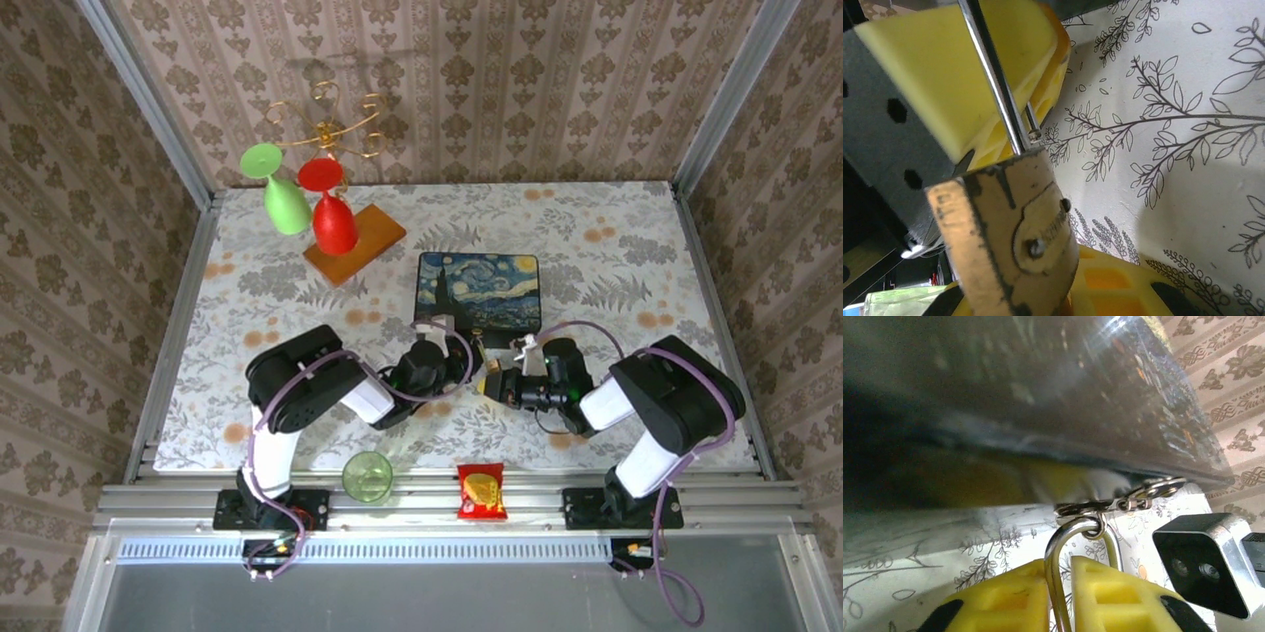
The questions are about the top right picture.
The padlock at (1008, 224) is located 5.8 centimetres from the end effector's fingertips.
